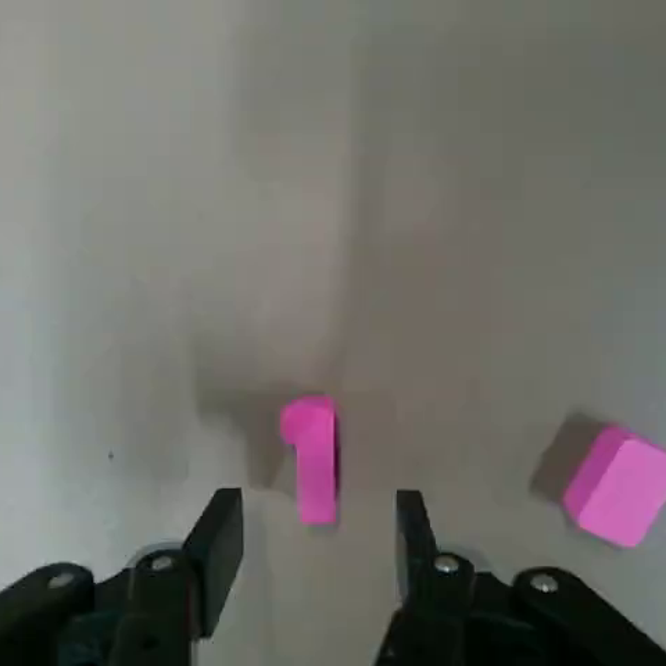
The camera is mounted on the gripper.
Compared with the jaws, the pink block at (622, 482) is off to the right.
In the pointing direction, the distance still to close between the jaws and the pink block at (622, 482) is 12mm.
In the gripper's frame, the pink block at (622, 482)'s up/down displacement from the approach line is 5mm up.
